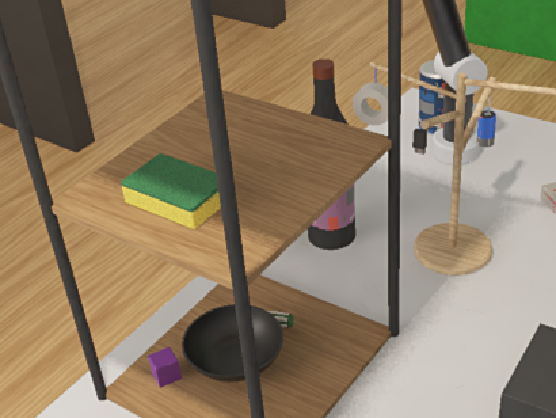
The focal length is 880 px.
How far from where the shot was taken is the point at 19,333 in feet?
7.17

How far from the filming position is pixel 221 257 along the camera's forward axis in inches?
34.45

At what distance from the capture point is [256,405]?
0.93 m

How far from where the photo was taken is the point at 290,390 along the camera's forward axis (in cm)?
113.2

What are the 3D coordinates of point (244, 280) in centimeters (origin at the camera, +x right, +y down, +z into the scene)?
(-3.1, 6.7, 82.8)

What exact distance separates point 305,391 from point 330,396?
0.108ft

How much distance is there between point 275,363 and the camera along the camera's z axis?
1173 mm

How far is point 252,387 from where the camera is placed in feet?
2.99

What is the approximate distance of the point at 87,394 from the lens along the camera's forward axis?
1165 mm

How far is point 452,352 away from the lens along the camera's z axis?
3.864 ft

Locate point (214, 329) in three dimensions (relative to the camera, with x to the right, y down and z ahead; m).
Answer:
(-0.087, 0.165, 1.207)

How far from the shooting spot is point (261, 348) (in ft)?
3.90

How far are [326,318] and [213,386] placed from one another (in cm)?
19.2

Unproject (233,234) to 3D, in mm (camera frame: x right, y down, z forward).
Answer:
(-40, 23, 792)
